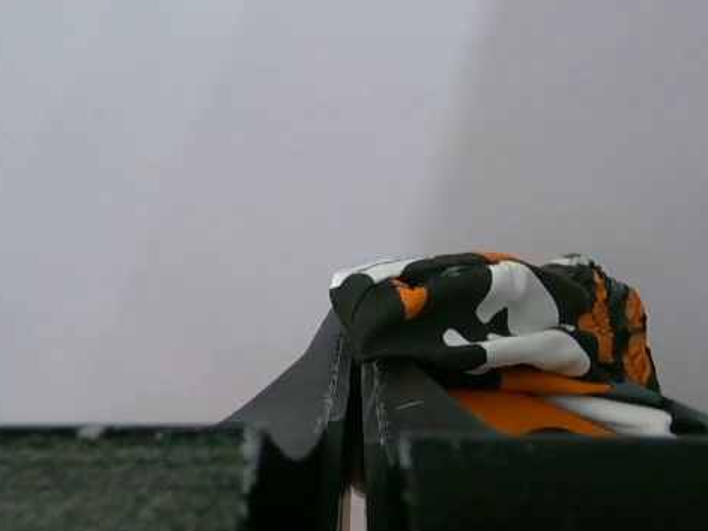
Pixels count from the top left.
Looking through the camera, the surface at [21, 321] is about 50.6 centimetres away.
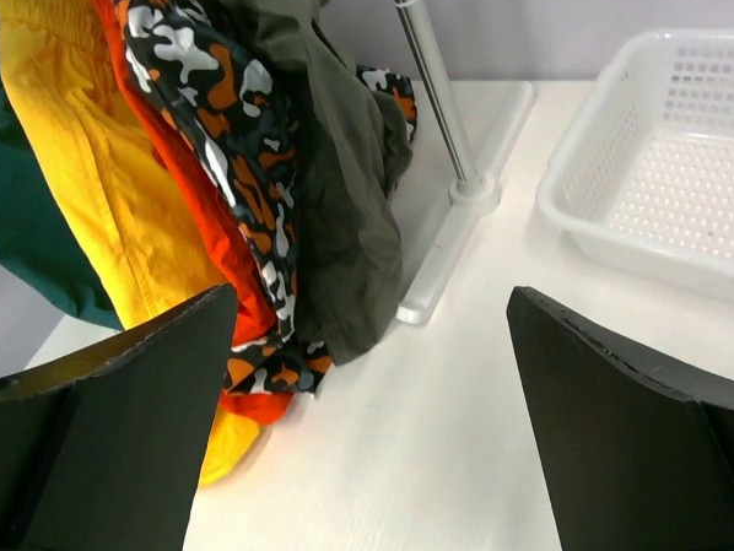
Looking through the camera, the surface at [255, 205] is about 37.5 centimetres away.
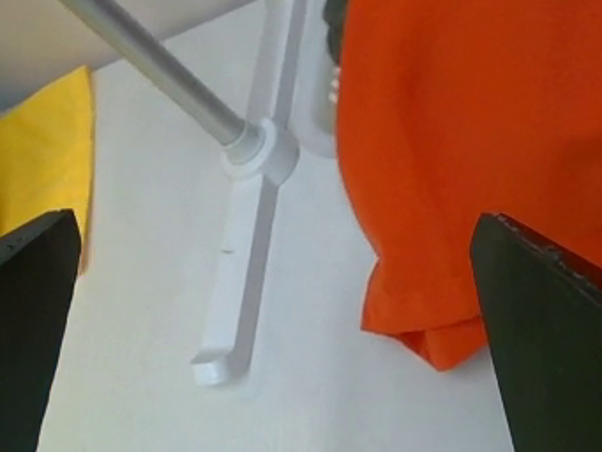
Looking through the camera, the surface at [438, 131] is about 30.4 centimetres away.
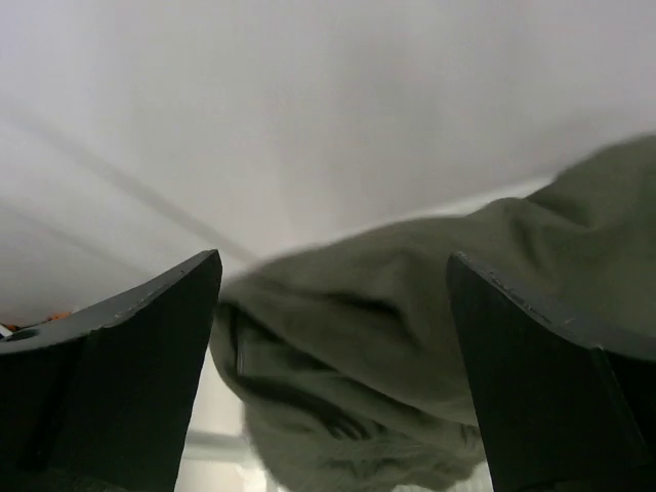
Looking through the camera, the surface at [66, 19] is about 25.8 centimetres away.
